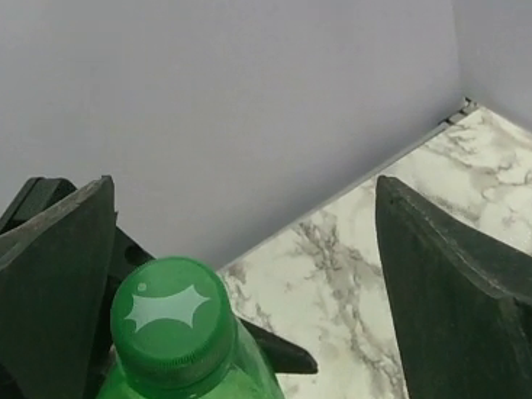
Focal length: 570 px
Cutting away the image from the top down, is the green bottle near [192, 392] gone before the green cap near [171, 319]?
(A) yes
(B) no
B
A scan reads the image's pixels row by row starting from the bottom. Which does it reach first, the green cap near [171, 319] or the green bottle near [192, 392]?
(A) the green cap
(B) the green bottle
B
